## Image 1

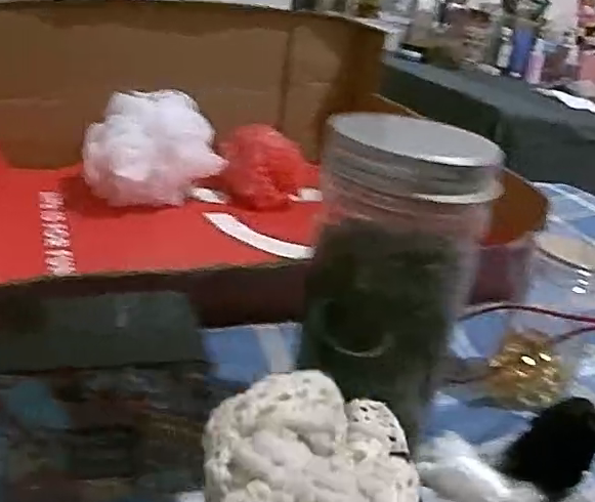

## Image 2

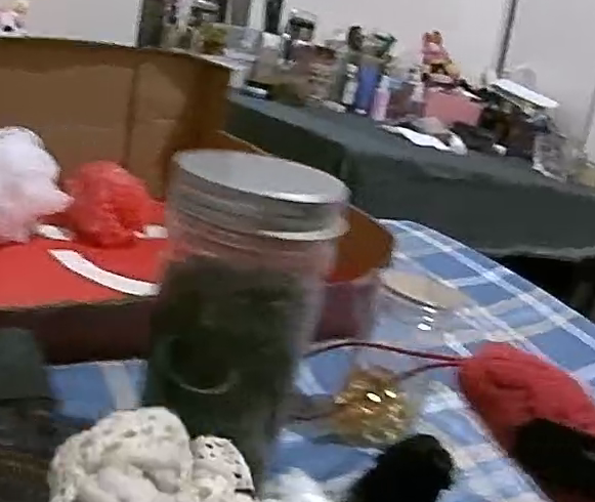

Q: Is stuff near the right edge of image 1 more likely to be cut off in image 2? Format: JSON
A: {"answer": "no"}
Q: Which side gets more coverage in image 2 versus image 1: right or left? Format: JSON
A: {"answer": "right"}
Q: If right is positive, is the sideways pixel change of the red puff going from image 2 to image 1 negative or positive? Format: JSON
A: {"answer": "positive"}
